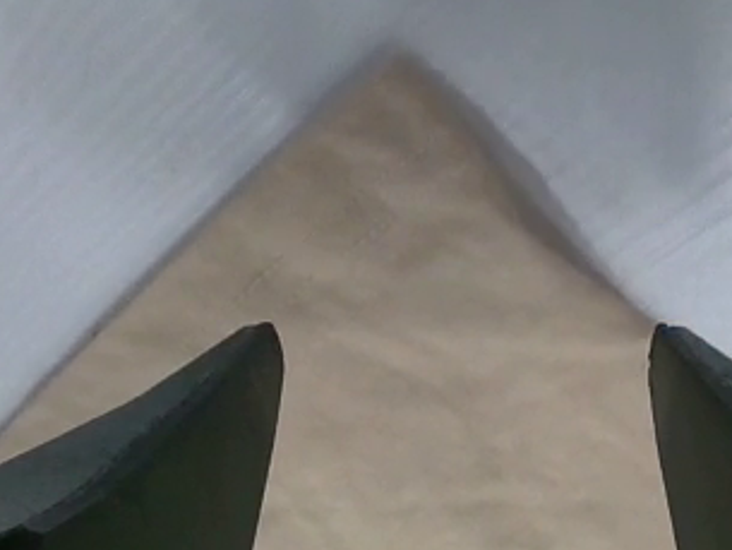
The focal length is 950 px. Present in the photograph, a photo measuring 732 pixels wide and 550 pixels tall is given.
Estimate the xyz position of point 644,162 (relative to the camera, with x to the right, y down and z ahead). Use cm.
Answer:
(5.0, -2.0, 16.6)

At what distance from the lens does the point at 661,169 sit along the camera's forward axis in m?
0.166

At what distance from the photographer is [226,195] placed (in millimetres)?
189

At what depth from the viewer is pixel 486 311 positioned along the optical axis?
0.191 metres

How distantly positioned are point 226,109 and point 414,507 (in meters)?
0.105

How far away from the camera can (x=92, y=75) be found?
180mm

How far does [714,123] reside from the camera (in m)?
0.159

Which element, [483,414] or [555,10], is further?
[483,414]

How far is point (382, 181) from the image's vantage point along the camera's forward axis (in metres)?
0.180

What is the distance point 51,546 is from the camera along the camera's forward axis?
7.5cm

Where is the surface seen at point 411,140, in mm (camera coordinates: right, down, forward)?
(8, -25, 174)

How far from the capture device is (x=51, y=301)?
0.698 feet

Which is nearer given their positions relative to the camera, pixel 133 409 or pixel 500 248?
pixel 133 409

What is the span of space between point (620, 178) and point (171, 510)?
104mm

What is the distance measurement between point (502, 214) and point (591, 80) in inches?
1.26

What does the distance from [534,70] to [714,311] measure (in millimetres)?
61

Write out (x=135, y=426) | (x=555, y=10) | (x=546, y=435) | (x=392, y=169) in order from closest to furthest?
1. (x=135, y=426)
2. (x=555, y=10)
3. (x=392, y=169)
4. (x=546, y=435)

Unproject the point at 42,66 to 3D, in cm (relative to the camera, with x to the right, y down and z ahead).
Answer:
(-6.1, -3.9, 18.1)

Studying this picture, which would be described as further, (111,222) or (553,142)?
(111,222)

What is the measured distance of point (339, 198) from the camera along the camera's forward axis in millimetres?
184

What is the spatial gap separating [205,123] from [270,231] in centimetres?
2.5

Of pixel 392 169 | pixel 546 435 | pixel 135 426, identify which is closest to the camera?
pixel 135 426

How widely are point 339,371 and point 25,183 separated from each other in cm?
7.5
